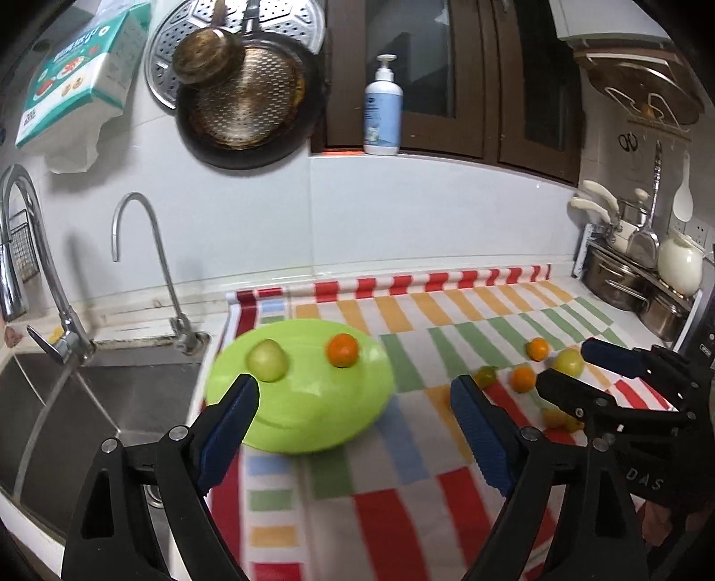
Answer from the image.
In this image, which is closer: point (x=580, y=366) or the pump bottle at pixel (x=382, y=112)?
Point (x=580, y=366).

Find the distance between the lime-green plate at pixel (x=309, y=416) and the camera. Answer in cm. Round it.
It's roughly 27 cm from the lens.

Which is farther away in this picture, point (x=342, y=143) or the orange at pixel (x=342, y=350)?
Point (x=342, y=143) lies farther out.

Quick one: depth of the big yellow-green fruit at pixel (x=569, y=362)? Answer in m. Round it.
It's 0.28 m away.

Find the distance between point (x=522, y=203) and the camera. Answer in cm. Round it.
Maybe 49 cm.

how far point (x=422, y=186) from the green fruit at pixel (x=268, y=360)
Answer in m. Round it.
Just about 0.37 m.

